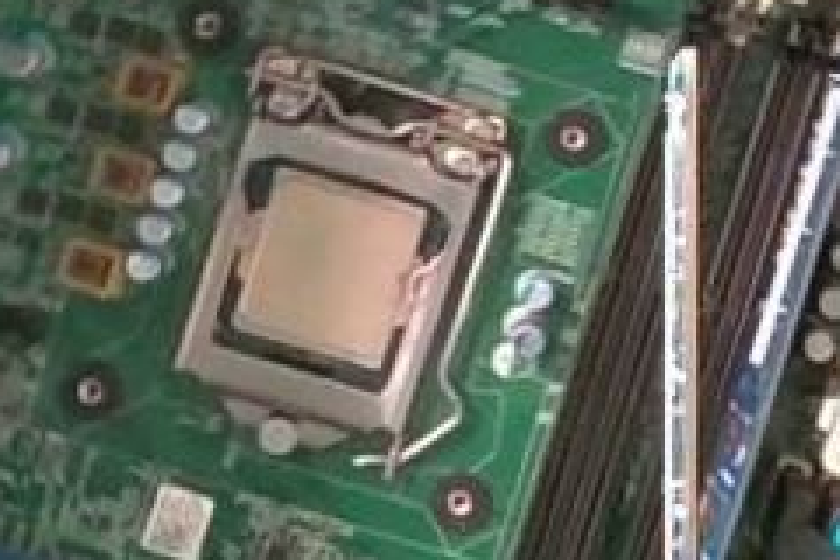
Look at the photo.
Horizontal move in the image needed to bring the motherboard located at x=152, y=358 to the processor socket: right.
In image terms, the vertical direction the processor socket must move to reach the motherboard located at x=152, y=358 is down.
